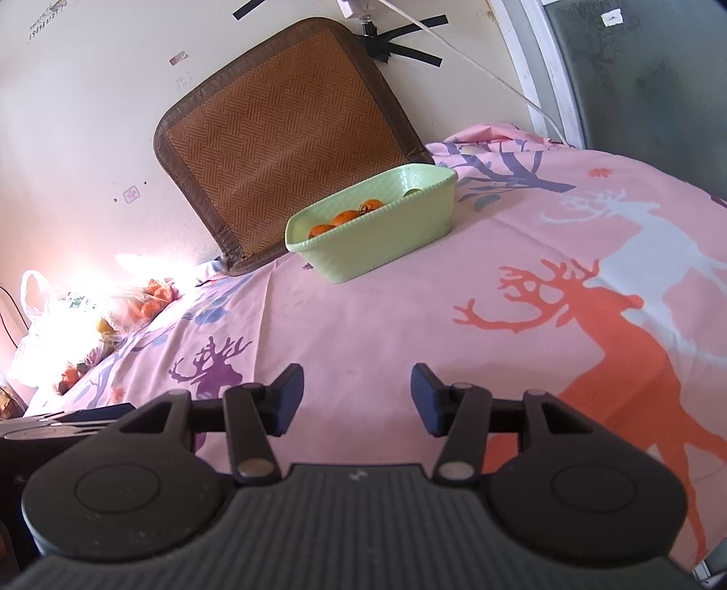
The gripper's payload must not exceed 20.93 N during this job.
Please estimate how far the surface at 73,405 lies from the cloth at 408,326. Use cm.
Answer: Around 49.3 cm
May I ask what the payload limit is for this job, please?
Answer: 20.93 N
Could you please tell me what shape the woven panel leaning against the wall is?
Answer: It is roughly rectangular with rounded corners.
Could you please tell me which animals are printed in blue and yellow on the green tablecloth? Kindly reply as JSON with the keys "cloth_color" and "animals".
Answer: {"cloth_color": "pink, not green", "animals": "antlered deer, including a red-orange one and a pale one, rather than blue and yellow animals"}
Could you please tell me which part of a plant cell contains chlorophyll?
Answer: Chlorophyll is found in the chloroplasts.
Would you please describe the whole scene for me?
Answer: A pink cloth printed with antlered deer covers a surface, with a pale green container holding round orange items towards the back. Behind it, a brown woven panel with a dark border leans against a light wall, and plastic bags sit in bright light at the left. Black gripper parts fill the lower edge of the view.
